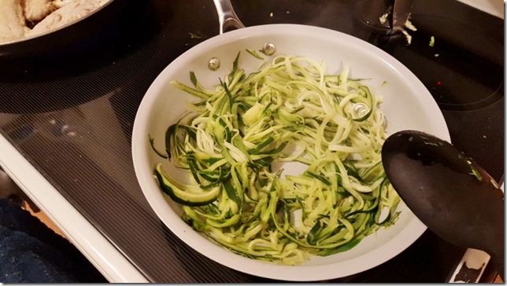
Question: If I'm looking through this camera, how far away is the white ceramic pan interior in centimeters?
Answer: approximately 66.8 centimetres

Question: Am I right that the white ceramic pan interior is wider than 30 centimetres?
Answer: no

